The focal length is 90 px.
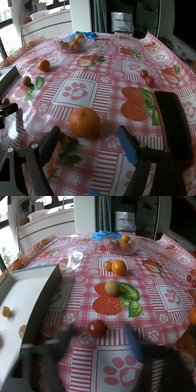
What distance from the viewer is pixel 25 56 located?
1.112 feet

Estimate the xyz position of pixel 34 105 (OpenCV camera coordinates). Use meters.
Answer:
(-0.119, 0.013, 0.145)

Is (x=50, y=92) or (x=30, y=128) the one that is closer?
(x=30, y=128)

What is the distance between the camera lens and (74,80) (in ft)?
0.609

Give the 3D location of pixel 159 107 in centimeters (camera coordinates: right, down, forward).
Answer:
(10.9, 1.5, 13.6)

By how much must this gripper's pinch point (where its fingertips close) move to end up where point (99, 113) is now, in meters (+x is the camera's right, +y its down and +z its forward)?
(0.014, -0.020, 0.012)

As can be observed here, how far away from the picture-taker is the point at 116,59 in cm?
25.2

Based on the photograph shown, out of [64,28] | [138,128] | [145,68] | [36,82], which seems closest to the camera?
[138,128]

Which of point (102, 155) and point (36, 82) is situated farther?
point (36, 82)

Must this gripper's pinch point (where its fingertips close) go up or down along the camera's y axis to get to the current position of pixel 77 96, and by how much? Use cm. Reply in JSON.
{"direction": "up", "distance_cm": 4.6}

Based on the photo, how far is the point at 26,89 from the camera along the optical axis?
173 millimetres

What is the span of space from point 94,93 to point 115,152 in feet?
0.335

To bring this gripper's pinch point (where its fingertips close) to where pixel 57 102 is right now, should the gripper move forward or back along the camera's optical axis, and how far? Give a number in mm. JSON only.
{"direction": "forward", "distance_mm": 23}

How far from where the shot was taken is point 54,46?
372mm

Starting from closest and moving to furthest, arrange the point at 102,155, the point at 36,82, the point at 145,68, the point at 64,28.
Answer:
the point at 102,155, the point at 36,82, the point at 145,68, the point at 64,28

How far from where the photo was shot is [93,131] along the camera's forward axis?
0.331 ft

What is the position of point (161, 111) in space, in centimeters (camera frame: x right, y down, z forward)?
(11.0, 2.1, 13.1)

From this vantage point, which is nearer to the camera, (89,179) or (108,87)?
(89,179)

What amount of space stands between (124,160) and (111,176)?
2.7 centimetres

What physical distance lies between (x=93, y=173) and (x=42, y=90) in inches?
6.98

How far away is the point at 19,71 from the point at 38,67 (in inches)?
5.39

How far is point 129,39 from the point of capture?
0.448 meters

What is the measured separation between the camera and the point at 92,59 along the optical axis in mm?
246

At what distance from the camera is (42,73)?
21.4cm

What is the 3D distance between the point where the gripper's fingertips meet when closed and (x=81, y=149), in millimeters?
33

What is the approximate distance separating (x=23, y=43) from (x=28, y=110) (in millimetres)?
1980

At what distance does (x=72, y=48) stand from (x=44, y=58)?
0.387 ft
